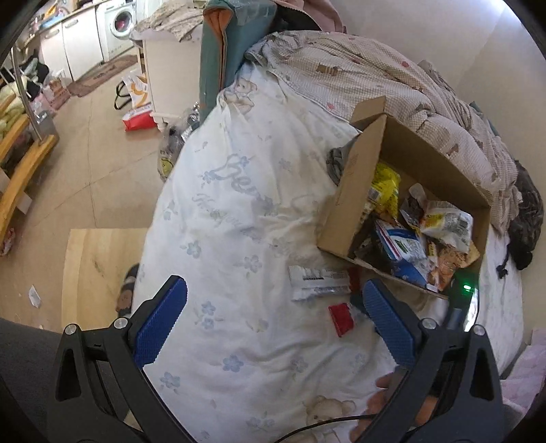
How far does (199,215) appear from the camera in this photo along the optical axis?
0.265 metres

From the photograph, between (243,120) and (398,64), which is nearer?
(243,120)

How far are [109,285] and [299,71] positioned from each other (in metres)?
0.839

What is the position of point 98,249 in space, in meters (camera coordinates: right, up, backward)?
(-0.554, -0.098, -0.483)

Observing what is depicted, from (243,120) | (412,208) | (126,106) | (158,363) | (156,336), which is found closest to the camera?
(156,336)

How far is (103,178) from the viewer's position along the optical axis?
28.63 inches

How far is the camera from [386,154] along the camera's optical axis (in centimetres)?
28.7

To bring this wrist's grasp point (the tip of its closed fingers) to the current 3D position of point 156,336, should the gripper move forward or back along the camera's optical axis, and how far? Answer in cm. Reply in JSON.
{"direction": "back", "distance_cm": 6.1}

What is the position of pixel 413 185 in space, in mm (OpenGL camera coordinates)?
(247, 59, -311)

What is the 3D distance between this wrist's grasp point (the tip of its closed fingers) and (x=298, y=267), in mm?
133

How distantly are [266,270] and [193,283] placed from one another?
0.294 ft

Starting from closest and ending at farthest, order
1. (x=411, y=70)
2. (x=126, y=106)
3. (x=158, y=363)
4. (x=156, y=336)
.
1. (x=156, y=336)
2. (x=158, y=363)
3. (x=411, y=70)
4. (x=126, y=106)

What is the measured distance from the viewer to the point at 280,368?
19.9cm

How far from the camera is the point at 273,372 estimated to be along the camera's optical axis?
0.196m

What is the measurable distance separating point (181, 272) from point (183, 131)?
0.617 m

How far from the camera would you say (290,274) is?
25.4 centimetres

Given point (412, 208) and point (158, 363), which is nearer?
point (158, 363)

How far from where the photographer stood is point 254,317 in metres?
0.224

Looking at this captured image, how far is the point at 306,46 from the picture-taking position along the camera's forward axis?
19.67 inches

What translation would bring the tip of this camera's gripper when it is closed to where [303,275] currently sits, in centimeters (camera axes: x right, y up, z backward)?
(3.6, -3.6, -12.0)

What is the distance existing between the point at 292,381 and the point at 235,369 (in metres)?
0.069

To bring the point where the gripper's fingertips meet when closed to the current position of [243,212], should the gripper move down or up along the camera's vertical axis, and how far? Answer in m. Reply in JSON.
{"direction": "up", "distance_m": 0.042}

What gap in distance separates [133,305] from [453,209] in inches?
18.62

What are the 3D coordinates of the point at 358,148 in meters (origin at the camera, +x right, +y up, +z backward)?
(0.117, 0.098, -0.266)

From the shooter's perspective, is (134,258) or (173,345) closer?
(173,345)

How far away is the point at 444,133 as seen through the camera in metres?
0.380

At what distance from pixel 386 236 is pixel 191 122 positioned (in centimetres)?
71.7
